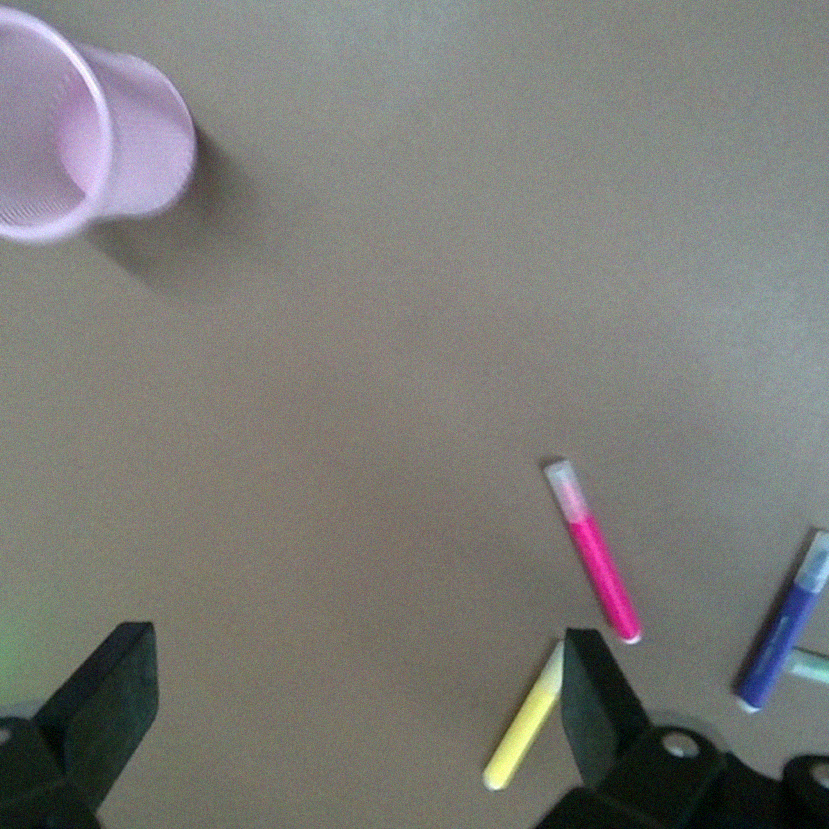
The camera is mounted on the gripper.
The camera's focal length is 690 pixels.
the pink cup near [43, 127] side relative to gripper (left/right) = left
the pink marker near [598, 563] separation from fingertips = 29.2cm
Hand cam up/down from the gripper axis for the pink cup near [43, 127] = up
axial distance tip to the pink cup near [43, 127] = 21.7cm
